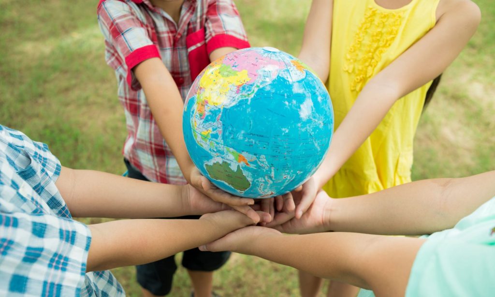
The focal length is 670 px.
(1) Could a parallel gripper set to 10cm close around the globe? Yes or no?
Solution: No
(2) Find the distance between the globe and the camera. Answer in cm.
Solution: About 95.6cm
